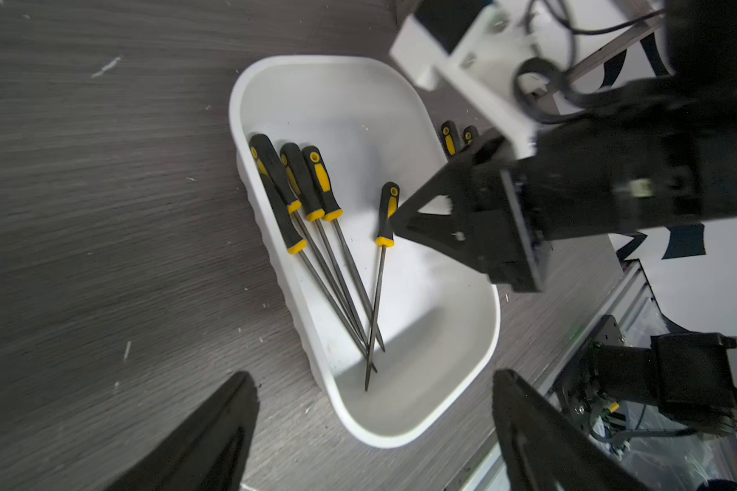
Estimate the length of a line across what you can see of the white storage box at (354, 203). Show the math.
True size ~ 24.7 cm
Edge pixels: (298, 56), (437, 417)
Size in pixels = sqrt((437 - 298)**2 + (417 - 56)**2) = 387 px
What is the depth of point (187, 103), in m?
0.213
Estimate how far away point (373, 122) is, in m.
0.271
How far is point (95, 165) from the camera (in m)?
0.176
